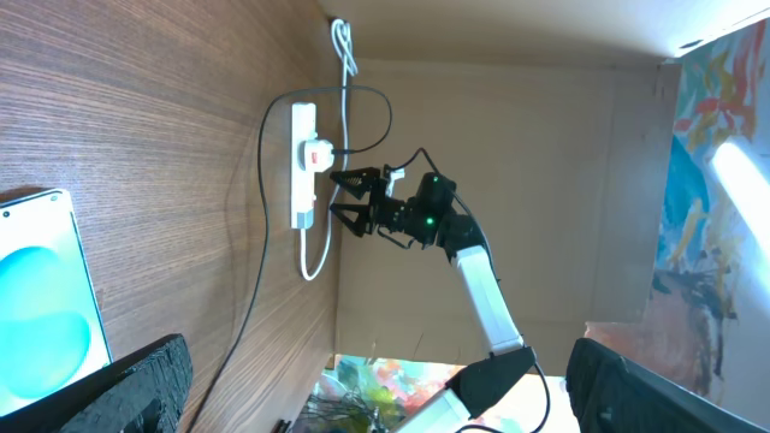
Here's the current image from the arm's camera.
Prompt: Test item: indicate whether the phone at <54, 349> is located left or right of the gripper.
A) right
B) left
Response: B

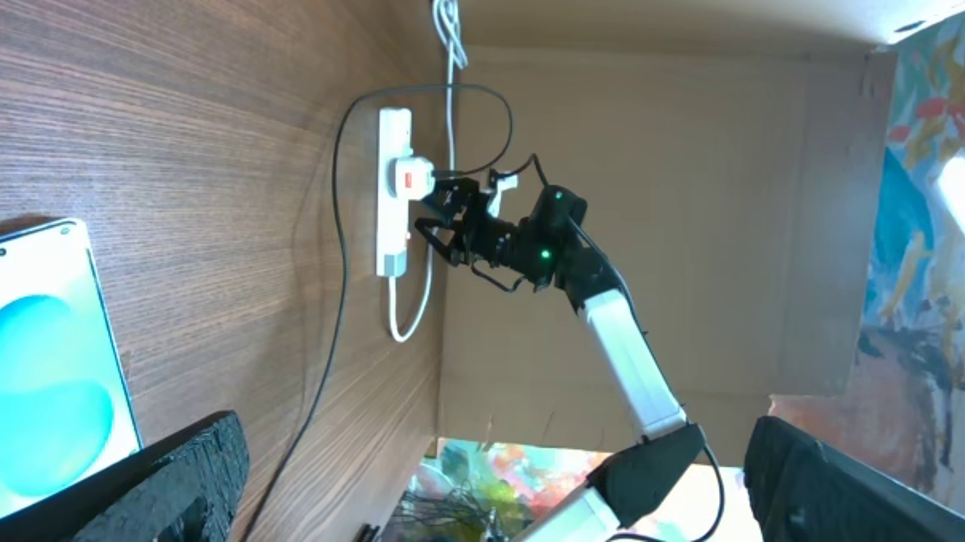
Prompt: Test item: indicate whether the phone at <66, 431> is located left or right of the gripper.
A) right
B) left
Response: B

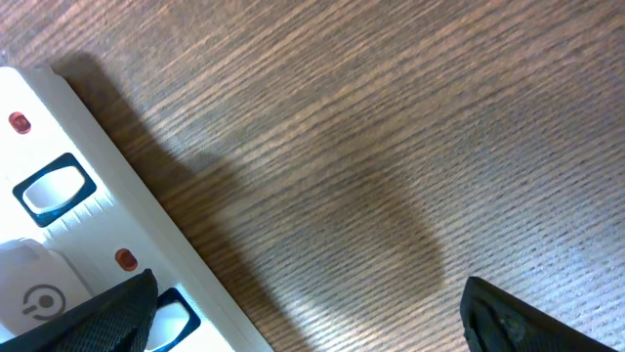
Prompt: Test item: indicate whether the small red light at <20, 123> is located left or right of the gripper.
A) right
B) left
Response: B

